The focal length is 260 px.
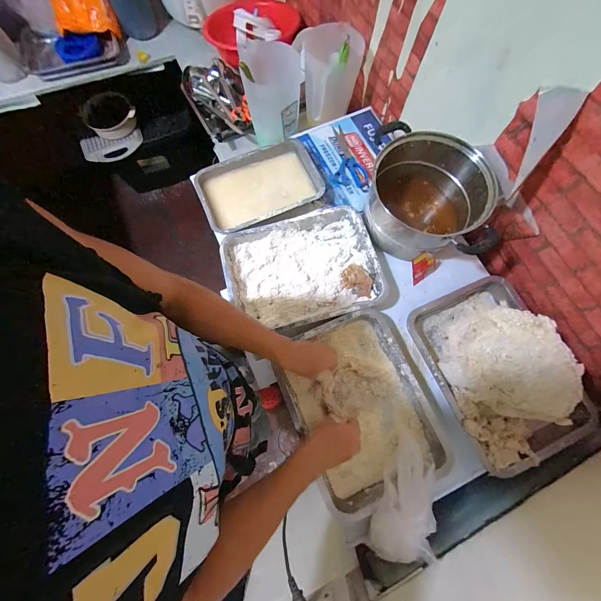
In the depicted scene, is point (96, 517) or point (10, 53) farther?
point (10, 53)

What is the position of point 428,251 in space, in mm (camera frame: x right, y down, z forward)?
(292, -111, 590)

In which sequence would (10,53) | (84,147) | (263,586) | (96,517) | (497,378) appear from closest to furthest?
(96,517), (497,378), (263,586), (10,53), (84,147)

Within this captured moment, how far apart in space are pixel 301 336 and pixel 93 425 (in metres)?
0.40

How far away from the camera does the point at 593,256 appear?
47.6cm

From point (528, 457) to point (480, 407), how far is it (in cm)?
10.5

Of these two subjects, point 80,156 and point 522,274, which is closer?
point 522,274

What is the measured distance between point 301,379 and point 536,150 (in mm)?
641

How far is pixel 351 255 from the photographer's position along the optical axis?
0.65 meters

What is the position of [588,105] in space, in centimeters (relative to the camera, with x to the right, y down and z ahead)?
(45.1, -30.6, 40.6)

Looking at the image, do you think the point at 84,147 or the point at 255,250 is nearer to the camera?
the point at 255,250

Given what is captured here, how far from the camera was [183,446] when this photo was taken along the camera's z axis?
255mm

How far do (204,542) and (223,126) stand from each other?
112.5 cm

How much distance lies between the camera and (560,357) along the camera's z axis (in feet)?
1.33

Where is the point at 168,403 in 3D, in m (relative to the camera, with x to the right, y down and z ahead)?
(-0.135, 0.105, 0.264)

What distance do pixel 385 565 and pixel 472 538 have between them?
15.7cm

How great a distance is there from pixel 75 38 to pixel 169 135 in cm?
45.8

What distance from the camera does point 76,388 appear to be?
185mm

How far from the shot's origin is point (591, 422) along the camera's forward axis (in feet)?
1.64

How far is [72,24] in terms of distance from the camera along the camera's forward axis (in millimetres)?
967

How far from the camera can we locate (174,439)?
9.89 inches

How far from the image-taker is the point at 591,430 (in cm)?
49.6

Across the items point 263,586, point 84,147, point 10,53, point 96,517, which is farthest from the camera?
point 84,147
